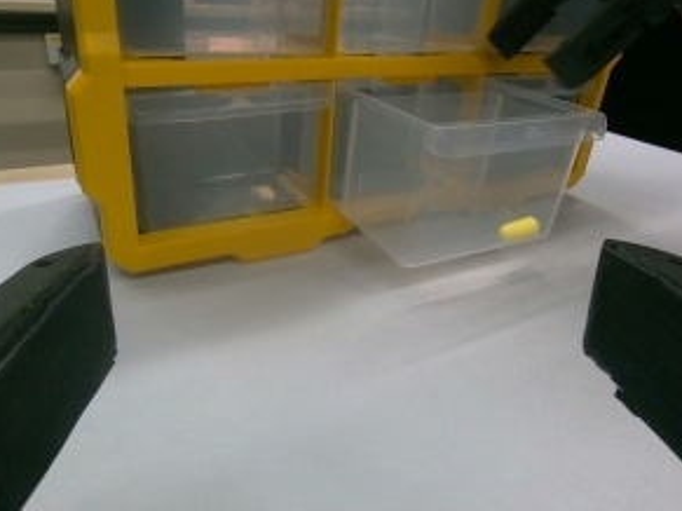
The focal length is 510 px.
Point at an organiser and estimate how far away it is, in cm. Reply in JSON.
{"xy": [244, 48], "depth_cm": 27.1}
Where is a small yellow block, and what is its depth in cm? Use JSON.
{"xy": [516, 230], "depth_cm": 29.9}
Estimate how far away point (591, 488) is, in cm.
18.4
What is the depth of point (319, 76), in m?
0.288
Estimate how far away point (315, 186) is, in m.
0.327
